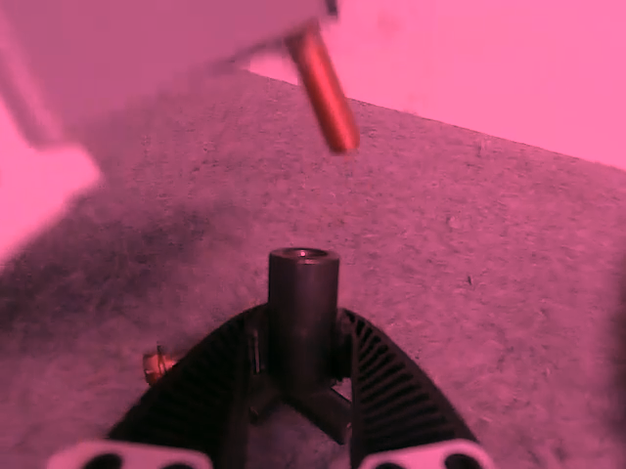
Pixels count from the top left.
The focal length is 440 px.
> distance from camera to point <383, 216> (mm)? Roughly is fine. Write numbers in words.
Three hundred thirty-four millimetres.
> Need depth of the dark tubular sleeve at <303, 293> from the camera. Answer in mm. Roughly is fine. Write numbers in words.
One hundred fifteen millimetres.
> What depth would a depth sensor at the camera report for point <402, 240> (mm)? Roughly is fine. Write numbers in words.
Three hundred thirteen millimetres.
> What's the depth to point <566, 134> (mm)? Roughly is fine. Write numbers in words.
Four hundred nine millimetres.
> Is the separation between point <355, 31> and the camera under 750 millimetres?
Yes.
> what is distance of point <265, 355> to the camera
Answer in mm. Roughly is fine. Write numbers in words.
One hundred eighteen millimetres.
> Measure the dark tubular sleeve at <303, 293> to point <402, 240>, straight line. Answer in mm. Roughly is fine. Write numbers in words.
Two hundred seven millimetres.
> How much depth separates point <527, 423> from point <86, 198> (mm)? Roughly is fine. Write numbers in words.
One hundred twenty-four millimetres.
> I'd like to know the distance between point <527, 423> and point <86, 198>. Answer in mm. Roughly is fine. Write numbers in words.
Three hundred twenty-eight millimetres.
